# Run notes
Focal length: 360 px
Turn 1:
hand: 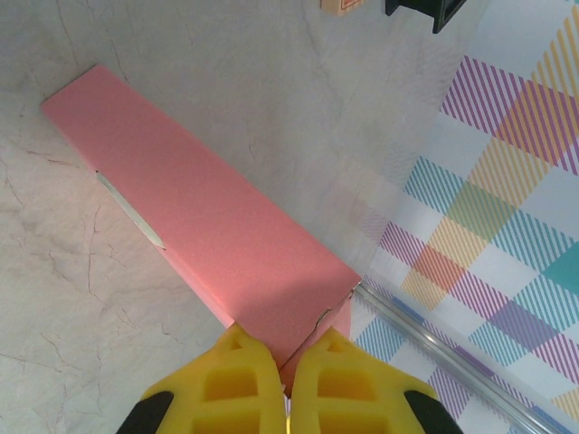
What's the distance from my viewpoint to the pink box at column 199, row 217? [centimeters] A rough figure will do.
10 cm
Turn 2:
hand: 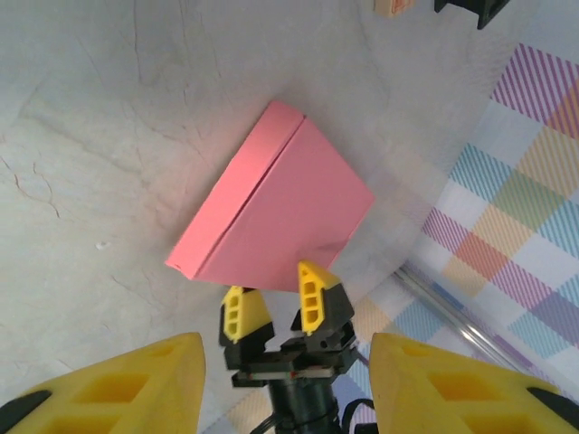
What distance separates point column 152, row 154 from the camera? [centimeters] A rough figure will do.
20 cm
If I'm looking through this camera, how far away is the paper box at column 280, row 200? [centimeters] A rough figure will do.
25 cm
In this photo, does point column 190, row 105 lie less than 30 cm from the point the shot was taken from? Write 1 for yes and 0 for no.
1
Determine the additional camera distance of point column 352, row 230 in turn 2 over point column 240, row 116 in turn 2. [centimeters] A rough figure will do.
16 cm
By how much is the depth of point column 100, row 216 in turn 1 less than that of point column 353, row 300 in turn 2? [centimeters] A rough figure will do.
61 cm
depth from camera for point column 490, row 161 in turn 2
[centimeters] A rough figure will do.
60 cm
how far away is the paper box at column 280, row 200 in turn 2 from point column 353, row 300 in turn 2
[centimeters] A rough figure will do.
59 cm
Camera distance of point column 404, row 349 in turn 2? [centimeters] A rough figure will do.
8 cm
